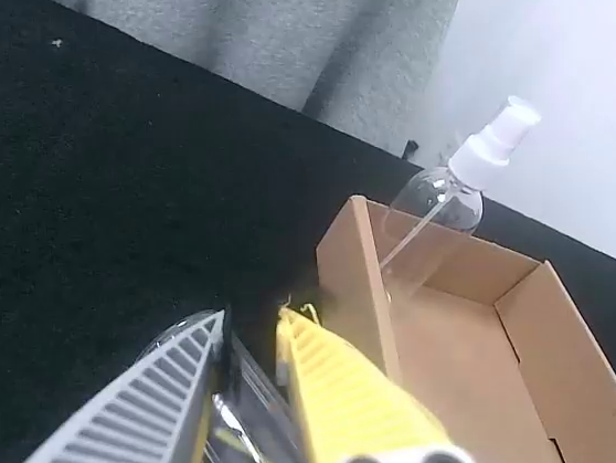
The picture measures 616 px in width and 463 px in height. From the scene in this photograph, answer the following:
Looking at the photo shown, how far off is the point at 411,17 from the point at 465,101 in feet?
3.42

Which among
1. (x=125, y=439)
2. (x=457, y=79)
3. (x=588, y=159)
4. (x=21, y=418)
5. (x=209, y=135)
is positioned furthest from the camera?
(x=457, y=79)

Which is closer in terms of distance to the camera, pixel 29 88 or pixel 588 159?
pixel 29 88

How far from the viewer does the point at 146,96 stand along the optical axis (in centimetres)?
34.7

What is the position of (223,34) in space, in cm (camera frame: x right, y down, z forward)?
(-7.9, -18.3, 46.3)

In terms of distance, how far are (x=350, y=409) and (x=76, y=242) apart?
0.636ft

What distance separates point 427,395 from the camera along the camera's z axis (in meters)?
0.28

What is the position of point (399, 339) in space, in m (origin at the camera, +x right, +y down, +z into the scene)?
(0.054, 0.064, 0.300)

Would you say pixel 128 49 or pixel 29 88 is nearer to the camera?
pixel 29 88

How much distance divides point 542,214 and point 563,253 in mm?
687

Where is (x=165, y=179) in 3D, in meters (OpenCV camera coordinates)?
(-0.087, -0.032, 0.301)

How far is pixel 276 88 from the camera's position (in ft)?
1.65

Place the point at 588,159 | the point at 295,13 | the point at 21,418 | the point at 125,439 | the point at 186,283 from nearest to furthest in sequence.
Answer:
the point at 125,439
the point at 21,418
the point at 186,283
the point at 295,13
the point at 588,159

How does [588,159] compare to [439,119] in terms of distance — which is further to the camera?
[439,119]

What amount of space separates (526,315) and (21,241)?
11.86 inches

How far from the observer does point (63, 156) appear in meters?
0.28

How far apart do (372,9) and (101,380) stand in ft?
1.33

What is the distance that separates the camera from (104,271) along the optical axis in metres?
0.24

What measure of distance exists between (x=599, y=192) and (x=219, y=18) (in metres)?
0.85

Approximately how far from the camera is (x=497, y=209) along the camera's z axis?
481 millimetres

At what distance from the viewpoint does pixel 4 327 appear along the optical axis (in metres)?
0.20

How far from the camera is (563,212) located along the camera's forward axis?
1062 mm

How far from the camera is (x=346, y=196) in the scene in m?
0.38
